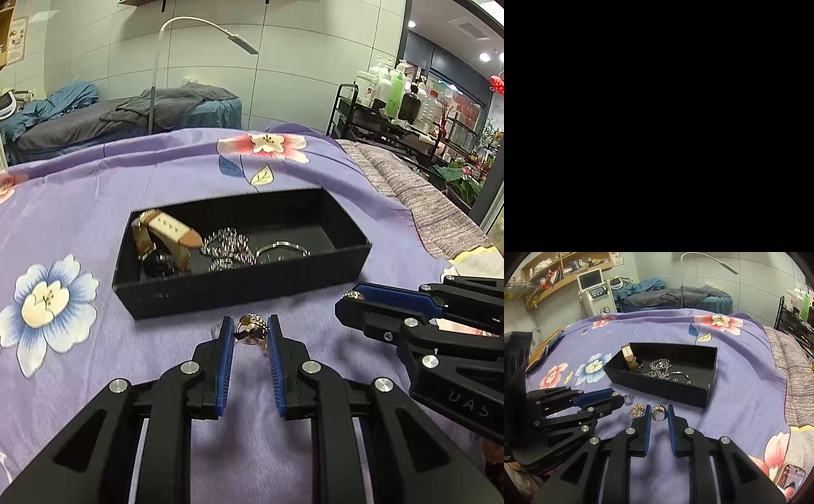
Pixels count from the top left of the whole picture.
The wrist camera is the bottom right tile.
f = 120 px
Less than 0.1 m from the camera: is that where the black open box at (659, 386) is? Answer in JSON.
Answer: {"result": false}
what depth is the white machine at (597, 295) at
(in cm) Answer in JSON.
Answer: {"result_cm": 107.2}
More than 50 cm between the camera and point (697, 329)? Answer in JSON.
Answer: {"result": false}
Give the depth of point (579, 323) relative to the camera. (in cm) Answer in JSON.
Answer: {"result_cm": 73.4}
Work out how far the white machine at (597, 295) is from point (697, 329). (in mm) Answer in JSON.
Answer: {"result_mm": 1461}
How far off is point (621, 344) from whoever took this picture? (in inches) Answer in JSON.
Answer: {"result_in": 14.2}
